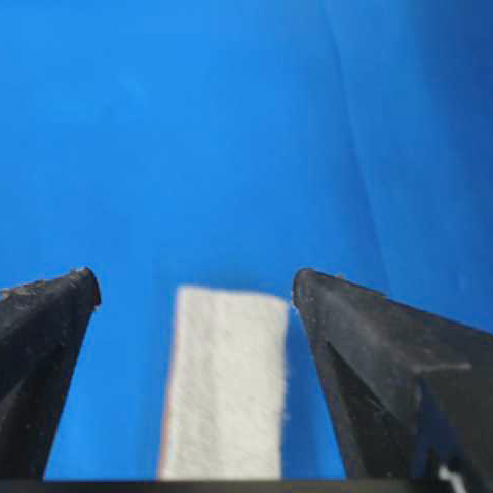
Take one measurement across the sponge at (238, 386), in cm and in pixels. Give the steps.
Actual span ≈ 5.6 cm
Opposite edges: (169, 382), (285, 389)
Span in the image = √((285 − 169)² + (389 − 382)²) = 116 px
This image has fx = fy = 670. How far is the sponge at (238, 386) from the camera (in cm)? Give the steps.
Distance = focal length × actual span / span in the image = 670 × 5.6 / 116 = 32.3 cm
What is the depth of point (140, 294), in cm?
36.5
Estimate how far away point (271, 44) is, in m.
0.448
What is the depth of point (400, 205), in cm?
40.2
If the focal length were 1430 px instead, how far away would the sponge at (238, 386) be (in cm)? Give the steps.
Distance = focal length × actual span / span in the image = 1430 × 5.6 / 116 = 69.0 cm
